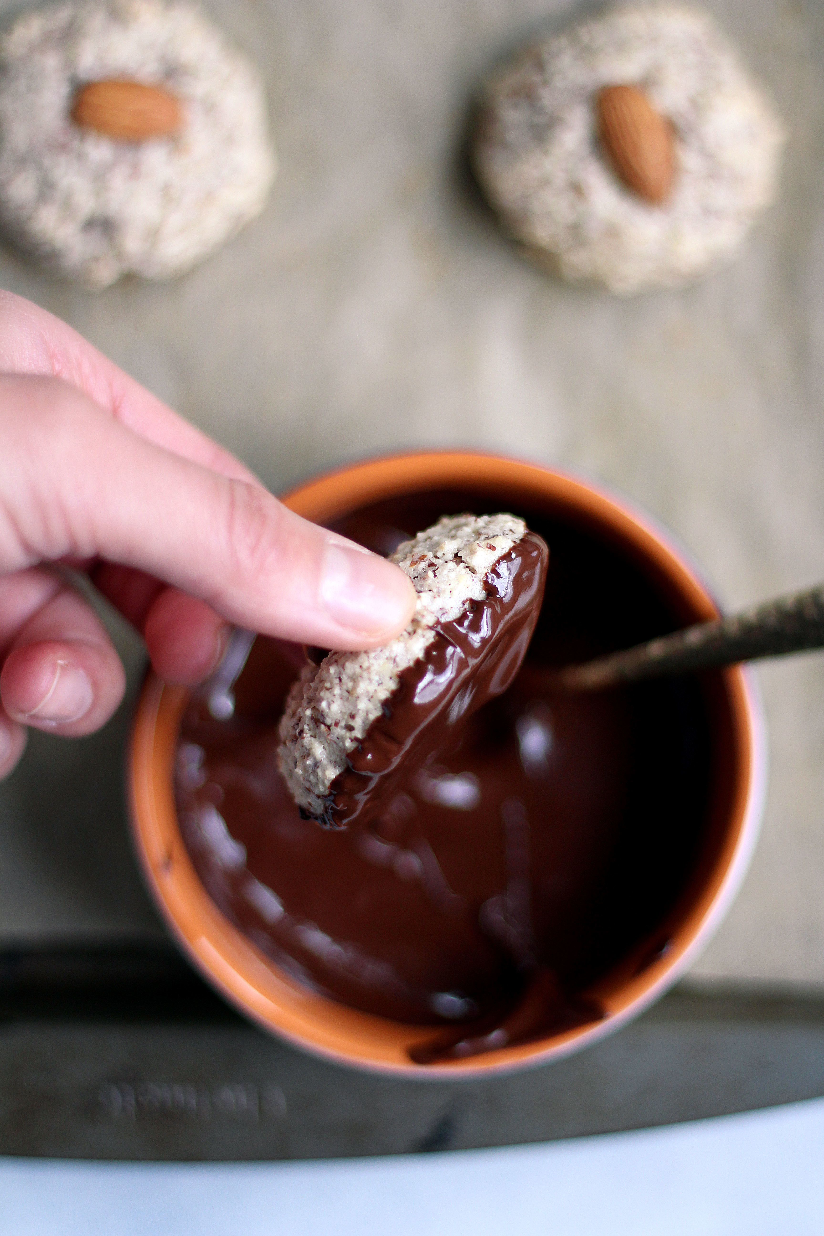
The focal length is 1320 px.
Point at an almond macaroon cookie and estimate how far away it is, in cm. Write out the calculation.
Position in the image: (414, 667)
Edges: (300, 806), (528, 532)
Size in the image = √((528 − 300)² + (806 − 532)²) = 356 px
Physical size ≈ 4.5 cm
Depth = focal length × physical size / size in the image = 1320 × 4.5 / 356 = 16.7 cm
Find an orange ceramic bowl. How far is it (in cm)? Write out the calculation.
Position in the image: (614, 986)
Edges: (224, 991), (698, 581)
Size in the image = √((698 − 224)² + (991 − 581)²) = 627 px
Physical size ≈ 9.8 cm
Depth = focal length × physical size / size in the image = 1320 × 9.8 / 627 = 20.6 cm
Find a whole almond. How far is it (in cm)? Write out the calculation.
Position in the image: (638, 141)
Edges: (612, 85), (664, 200)
Size in the image = √((664 − 612)² + (200 − 85)²) = 126 px
Physical size ≈ 2.4 cm
Depth = focal length × physical size / size in the image = 1320 × 2.4 / 126 = 25.1 cm
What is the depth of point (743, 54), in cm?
27.0
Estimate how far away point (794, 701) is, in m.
0.264
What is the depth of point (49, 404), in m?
0.172
